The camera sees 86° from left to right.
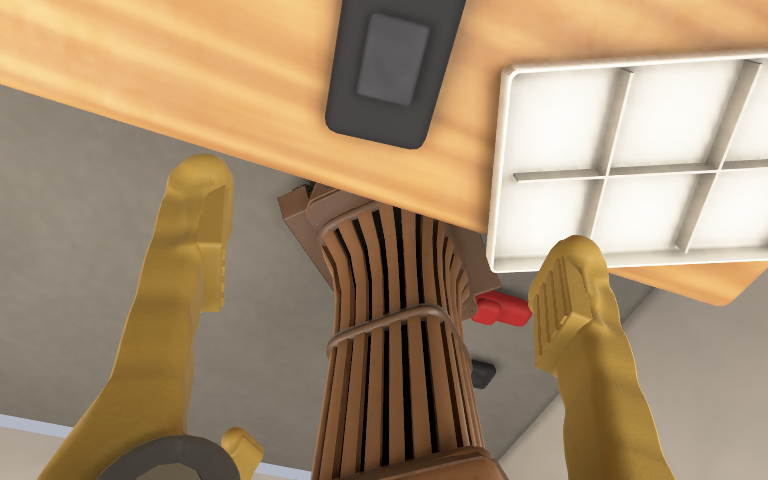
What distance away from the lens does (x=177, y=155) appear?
1154mm

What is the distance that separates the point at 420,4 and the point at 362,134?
0.106 m

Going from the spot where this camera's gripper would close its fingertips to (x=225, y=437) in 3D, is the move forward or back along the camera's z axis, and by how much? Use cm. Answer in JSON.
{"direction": "forward", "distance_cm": 11.7}

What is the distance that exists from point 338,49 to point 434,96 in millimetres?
84

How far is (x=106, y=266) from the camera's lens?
136.5 cm

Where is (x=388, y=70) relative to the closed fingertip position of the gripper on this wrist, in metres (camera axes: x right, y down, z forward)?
(0.000, -0.127, 0.182)

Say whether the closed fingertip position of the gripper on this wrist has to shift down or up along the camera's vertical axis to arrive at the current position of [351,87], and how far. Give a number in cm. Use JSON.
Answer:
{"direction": "up", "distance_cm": 12.0}

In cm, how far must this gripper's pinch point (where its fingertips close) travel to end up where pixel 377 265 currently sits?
79.4

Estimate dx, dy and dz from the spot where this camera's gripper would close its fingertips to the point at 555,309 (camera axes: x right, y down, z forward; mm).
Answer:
(44, 21, -21)

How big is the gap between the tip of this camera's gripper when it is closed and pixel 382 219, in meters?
0.846

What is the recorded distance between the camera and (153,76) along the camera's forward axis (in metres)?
0.355

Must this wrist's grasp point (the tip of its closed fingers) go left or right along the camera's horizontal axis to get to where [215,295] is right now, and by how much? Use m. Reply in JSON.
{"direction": "left", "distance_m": 0.044}

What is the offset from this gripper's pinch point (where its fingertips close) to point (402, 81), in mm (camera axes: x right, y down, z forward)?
(11, -120, 186)

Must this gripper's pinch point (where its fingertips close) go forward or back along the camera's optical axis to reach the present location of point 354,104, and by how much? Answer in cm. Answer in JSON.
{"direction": "forward", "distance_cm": 20.4}

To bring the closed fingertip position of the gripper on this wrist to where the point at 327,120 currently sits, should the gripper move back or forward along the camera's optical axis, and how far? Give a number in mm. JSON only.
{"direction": "forward", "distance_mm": 215}

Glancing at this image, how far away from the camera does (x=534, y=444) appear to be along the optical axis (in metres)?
1.765

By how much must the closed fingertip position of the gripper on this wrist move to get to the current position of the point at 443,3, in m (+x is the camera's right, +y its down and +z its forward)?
(0.040, -0.168, 0.164)

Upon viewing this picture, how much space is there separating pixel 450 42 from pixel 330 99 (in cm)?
10.4

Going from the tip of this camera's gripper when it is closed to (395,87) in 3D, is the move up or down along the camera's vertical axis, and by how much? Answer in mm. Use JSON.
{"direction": "up", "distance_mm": 117}

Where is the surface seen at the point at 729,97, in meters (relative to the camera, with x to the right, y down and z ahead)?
(0.298, -0.123, 0.359)
